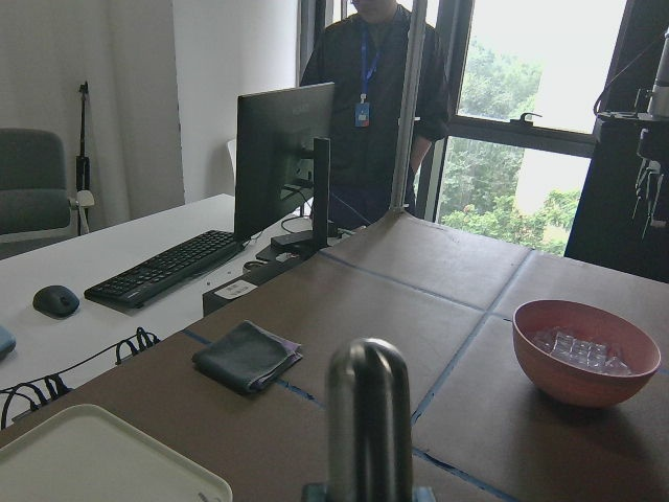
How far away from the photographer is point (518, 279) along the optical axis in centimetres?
106.4

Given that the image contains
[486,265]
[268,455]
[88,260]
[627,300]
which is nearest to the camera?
[268,455]

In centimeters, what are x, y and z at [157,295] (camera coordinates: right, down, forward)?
(-40.1, 9.4, 109.9)

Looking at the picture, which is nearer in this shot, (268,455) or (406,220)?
(268,455)

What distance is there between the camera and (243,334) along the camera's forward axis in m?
0.781

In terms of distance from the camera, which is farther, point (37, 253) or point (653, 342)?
point (37, 253)

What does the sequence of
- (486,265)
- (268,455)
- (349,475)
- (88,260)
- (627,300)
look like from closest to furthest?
(349,475) < (268,455) < (627,300) < (486,265) < (88,260)

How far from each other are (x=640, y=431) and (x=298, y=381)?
47.5 cm

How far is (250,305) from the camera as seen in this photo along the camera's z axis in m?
0.892

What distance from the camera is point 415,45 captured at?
121.2 centimetres

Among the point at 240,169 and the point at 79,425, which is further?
the point at 240,169

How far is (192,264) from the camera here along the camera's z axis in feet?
3.923

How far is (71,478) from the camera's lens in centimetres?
53.0

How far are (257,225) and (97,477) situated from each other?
2.245ft

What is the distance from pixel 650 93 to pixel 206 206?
1310 millimetres

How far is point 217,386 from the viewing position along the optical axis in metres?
0.688

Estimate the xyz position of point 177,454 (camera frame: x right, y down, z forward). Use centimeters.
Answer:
(-18.2, 23.1, 56.0)

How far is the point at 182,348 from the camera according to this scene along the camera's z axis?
29.93 inches

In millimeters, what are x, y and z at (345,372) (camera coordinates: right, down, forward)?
(3, 31, 128)

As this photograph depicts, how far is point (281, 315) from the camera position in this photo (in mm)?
869

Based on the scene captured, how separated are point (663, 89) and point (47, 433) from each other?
2.964 feet

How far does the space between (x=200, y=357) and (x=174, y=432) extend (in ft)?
0.432

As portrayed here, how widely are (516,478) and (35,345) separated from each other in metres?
0.851
